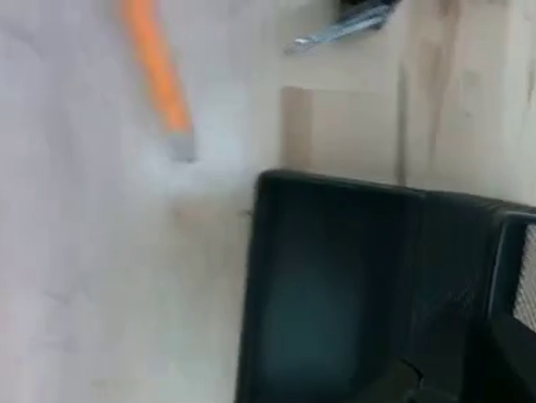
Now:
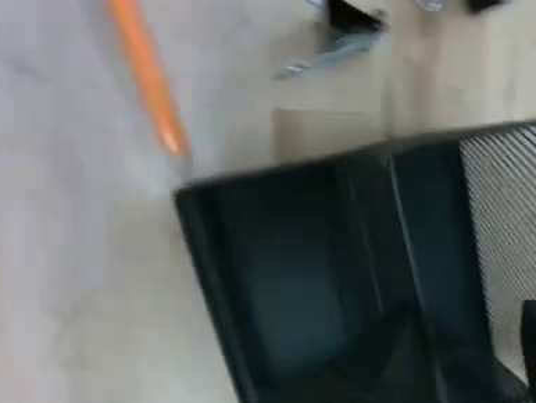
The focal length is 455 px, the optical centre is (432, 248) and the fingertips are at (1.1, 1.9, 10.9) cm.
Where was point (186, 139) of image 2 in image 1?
[192, 123]
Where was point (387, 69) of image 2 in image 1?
[401, 48]
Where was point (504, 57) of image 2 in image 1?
[526, 42]
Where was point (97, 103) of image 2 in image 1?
[99, 76]
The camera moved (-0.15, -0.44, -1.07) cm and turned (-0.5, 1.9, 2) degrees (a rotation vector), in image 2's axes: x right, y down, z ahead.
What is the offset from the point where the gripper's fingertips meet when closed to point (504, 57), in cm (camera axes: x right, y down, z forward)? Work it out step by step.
Match in image 1: (526, 42)
Lens distortion: small
Without the rotation = (526, 42) rotated by (0.5, -1.9, -2) degrees = (503, 36)
Parallax in y = 36 - 57 = -21 px
Pixels from centre = 36 - 248 = -212 px
Depth = (focal length × move down - pixels from centre × move ahead) / parallax = (455 × (-0.44) - (-212) × (-1.07)) / (-21) = (-200.2 - 226.84) / (-21) = -427.04 / (-21) = 20.3 cm
Right of the camera = (x - centre x) × depth / focal length = (504 - 432) × 20.3 / 455 = 3.2 cm
Down from the camera = (y - centre y) × depth / focal length = (57 - 248) × 20.3 / 455 = -8.5 cm
Offset = (right, down, depth) - fingertips = (3.2, -8.5, 20.3) - (1.1, 1.9, 10.9) = (2.1, -10.4, 9.4) cm
Between the fingers? no
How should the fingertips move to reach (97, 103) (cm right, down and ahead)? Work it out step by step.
Match in image 1: (99, 76)
Lens distortion: small
Without the rotation = (99, 76) rotated by (0.5, -1.9, -2) degrees = (68, 79)
Parallax in x = 68 - 97 = -29 px
Pixels from centre = 68 - 432 = -364 px
Depth = (focal length × move right - pixels from centre × move ahead) / parallax = (455 × (-0.15) - (-364) × (-1.07)) / (-29) = (-68.25 - 389.48) / (-29) = -457.73 / (-29) = 15.8 cm
Right of the camera ≈ -11.8 cm
Down from the camera ≈ -5.1 cm
Offset = (right, down, depth) - fingertips = (-11.8, -5.1, 15.8) - (1.1, 1.9, 10.9) = (-12.9, -7.0, 4.9) cm
Between the fingers? no
